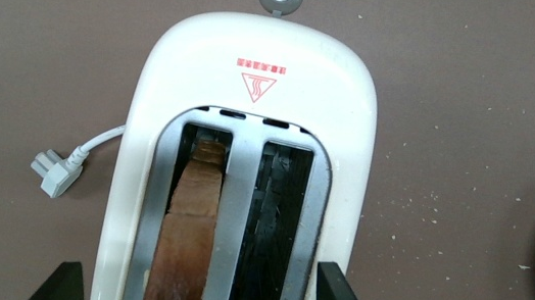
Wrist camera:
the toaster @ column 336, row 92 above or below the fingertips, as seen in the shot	above
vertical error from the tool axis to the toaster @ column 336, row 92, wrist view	2.9 inches up
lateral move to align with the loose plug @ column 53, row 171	5.4 inches left
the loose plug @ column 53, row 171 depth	13.3 inches
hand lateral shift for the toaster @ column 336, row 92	2.5 inches right
